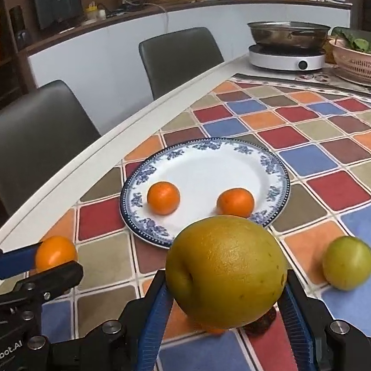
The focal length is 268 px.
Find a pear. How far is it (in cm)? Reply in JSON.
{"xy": [226, 271], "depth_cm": 8.7}
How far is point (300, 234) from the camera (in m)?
0.282
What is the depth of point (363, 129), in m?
0.445
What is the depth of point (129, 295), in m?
0.242
